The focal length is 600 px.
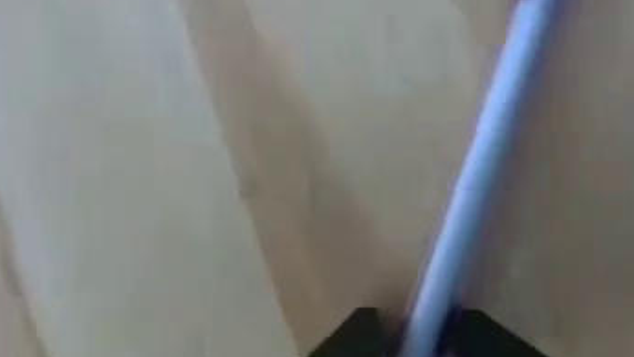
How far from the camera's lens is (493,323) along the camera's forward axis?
0.229 ft

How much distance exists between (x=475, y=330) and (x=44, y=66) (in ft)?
0.205

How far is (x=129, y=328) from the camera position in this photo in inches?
2.90

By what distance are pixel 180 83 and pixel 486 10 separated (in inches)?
1.38

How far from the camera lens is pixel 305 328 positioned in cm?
7.1

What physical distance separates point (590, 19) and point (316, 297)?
44mm

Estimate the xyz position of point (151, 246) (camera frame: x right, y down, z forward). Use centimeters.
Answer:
(-2.0, 0.8, 7.2)

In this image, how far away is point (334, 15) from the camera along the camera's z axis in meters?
0.068

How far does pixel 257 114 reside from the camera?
0.069m

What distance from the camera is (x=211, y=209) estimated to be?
0.070m

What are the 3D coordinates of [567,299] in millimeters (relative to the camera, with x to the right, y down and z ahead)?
(30, 14, 67)

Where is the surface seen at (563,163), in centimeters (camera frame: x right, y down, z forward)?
(2.8, -0.2, 6.6)

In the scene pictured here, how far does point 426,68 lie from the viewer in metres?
0.068

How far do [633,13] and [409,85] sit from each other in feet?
0.084

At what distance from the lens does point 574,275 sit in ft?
0.220

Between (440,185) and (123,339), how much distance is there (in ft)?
0.142

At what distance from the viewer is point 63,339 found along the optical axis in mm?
75
